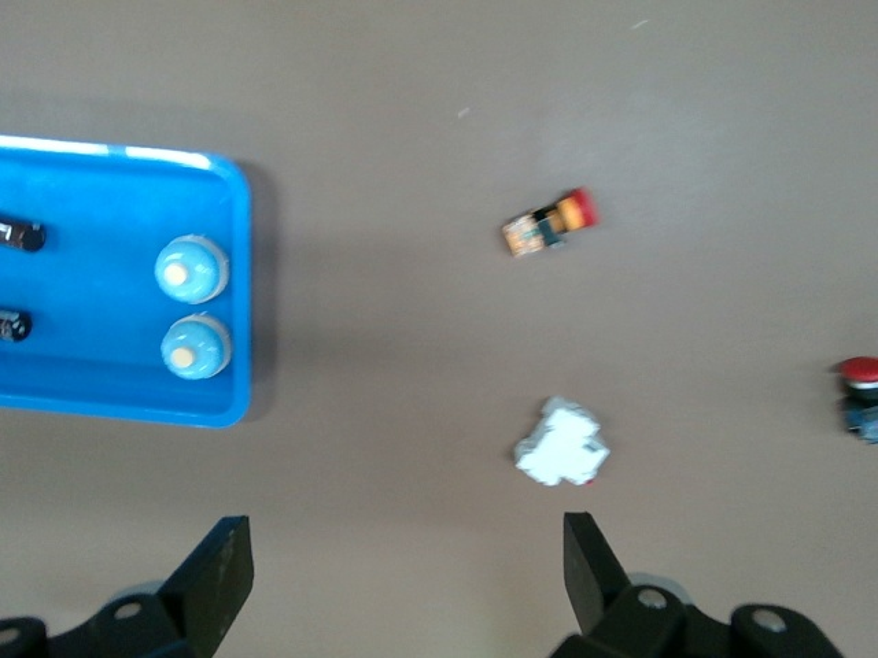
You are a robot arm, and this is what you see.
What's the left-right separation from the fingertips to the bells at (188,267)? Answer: My estimate is 21.8 centimetres to the left.
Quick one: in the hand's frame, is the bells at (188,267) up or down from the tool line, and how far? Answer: The up/down move of the end effector in its own frame that lines it up with the bells at (188,267) is 8.0 centimetres up.
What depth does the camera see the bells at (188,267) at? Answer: The camera is 48.3 centimetres from the bells at (188,267).
